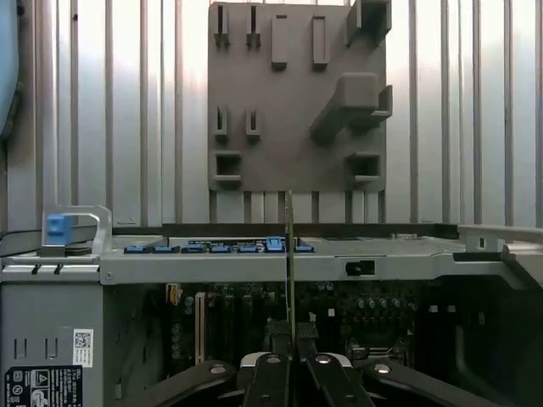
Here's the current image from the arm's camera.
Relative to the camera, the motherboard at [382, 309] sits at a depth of 37.9 cm.
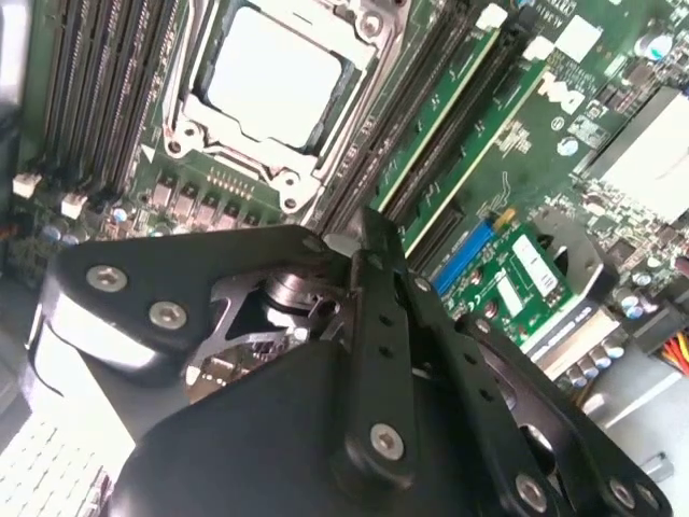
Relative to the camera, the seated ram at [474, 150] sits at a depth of 15.8 cm.
